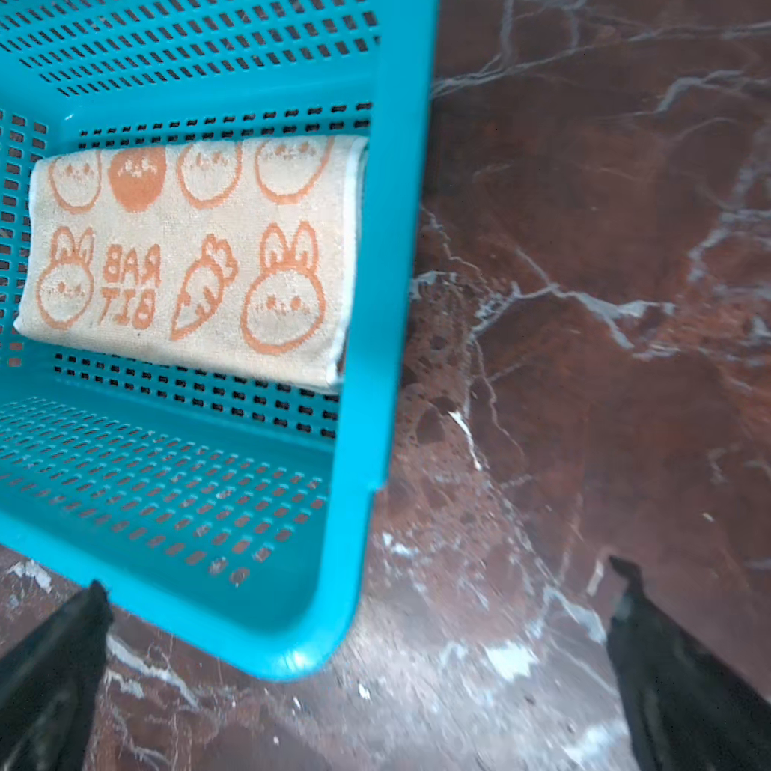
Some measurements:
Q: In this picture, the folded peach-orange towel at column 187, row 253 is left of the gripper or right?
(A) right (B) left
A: (B) left
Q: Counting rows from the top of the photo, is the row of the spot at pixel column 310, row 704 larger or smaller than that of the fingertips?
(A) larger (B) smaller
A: (A) larger
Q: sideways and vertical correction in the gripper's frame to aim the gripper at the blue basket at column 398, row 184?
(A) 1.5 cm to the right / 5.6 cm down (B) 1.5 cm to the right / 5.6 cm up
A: (B) 1.5 cm to the right / 5.6 cm up
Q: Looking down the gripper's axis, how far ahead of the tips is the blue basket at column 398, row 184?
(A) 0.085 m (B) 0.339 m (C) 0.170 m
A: (A) 0.085 m
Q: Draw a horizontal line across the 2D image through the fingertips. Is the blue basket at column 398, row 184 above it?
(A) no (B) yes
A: (B) yes
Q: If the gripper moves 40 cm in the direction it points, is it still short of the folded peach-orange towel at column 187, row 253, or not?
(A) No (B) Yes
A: (A) No
